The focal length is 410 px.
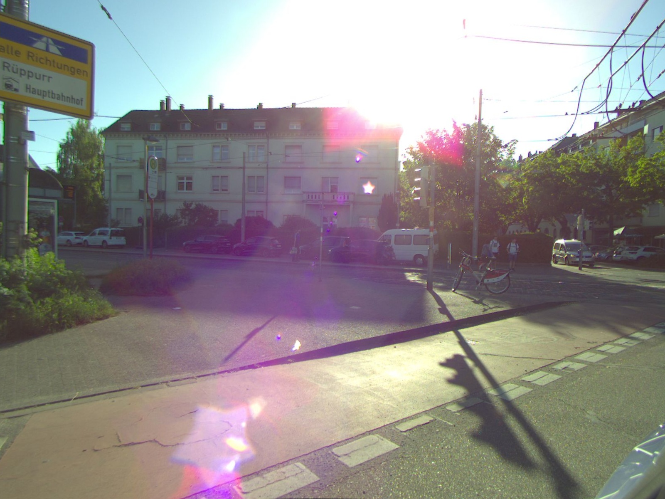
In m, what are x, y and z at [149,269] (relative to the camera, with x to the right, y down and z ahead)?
(-4.64, 0.48, 10.27)

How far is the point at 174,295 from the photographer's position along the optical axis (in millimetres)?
8833

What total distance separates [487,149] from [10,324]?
30.9m

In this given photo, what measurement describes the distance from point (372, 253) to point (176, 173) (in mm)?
34397

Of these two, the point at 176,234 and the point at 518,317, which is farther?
the point at 176,234

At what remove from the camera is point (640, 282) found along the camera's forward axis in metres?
15.9

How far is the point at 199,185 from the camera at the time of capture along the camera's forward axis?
160 feet

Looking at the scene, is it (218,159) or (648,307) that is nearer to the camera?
(648,307)

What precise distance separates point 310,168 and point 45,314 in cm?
4263

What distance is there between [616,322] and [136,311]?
8616mm

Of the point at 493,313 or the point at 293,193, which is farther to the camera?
the point at 293,193

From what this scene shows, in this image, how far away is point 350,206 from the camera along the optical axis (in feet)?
149

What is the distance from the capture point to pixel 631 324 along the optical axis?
7.57 metres

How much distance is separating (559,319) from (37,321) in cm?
875

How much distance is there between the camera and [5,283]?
5.98 meters

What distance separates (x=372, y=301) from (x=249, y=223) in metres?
27.3

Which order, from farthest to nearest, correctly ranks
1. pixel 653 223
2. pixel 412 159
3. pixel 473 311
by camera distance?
pixel 653 223
pixel 412 159
pixel 473 311

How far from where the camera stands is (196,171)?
4863 centimetres

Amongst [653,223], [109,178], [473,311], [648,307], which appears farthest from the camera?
[653,223]

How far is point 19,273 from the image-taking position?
620cm

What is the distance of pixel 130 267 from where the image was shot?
407 inches

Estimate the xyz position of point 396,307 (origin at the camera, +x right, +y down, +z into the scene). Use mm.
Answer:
(1268, 1115, 8292)

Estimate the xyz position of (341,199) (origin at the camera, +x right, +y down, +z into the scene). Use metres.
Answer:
(0.91, -5.28, 45.37)
